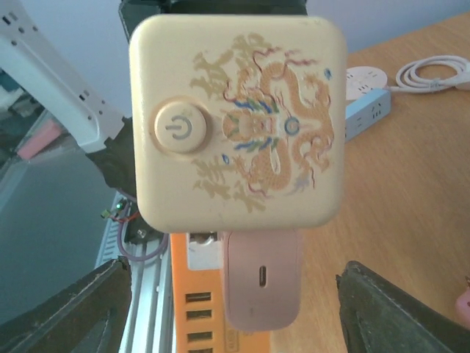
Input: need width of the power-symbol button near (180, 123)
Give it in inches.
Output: 0.5 inches.
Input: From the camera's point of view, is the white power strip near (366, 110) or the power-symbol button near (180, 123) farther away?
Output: The white power strip.
